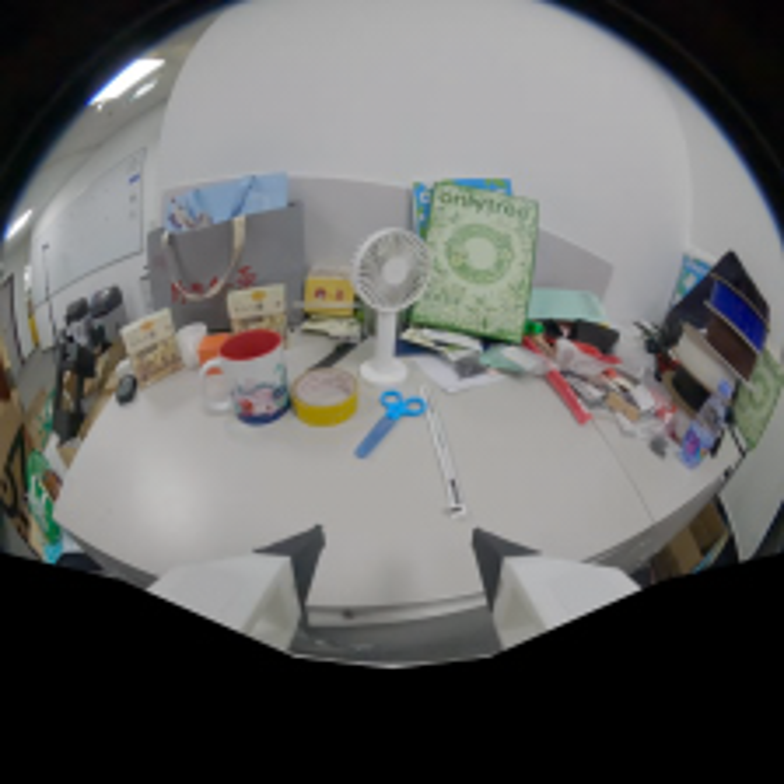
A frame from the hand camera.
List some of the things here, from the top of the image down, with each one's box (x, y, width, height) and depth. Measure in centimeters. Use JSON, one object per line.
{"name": "green book", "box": [410, 182, 129, 161], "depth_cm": 49.1}
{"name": "gray paper gift bag", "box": [147, 203, 161, 129], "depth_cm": 41.9}
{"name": "white handheld fan", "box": [354, 228, 76, 157], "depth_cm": 35.3}
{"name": "yellow box", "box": [304, 270, 50, 48], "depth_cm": 52.3}
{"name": "beige desk calendar", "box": [228, 284, 59, 62], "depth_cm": 44.4}
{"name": "beige desk calendar", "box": [122, 308, 64, 80], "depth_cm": 37.9}
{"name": "white mug", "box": [175, 322, 31, 46], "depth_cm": 41.5}
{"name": "white mug", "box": [200, 329, 90, 95], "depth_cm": 30.5}
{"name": "yellow tape roll", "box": [290, 368, 67, 59], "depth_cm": 40.4}
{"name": "white pen", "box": [420, 385, 49, 133], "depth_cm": 27.3}
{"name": "blue scissors", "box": [354, 392, 73, 66], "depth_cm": 39.4}

